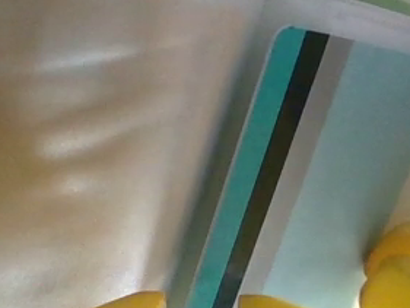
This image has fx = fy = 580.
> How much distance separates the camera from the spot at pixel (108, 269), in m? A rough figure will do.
0.10m
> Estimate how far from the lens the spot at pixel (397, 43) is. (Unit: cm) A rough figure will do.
10cm
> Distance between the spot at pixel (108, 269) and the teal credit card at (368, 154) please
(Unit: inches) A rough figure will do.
2in
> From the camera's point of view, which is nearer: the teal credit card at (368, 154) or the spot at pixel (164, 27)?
the spot at pixel (164, 27)
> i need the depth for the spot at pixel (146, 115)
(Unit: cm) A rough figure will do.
9cm
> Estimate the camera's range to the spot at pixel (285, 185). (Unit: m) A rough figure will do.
0.10m
